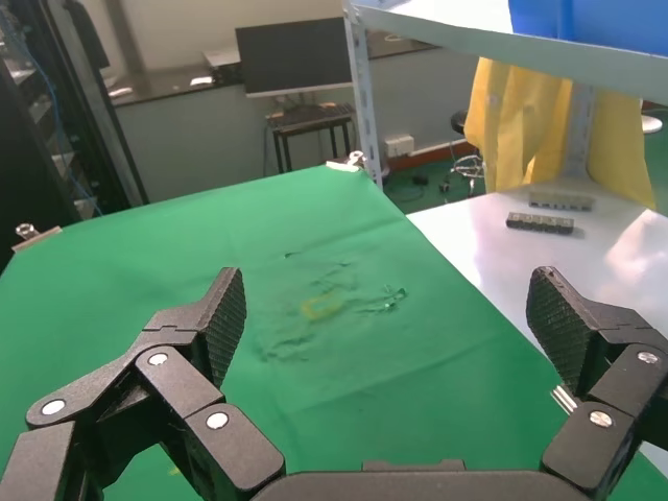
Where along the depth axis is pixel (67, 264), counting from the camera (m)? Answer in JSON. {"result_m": 0.69}
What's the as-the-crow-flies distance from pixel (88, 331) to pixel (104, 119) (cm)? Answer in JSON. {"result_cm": 188}
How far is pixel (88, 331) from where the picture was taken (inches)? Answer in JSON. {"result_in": 22}
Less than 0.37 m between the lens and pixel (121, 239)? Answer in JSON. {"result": false}
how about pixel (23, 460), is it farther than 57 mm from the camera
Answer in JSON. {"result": true}
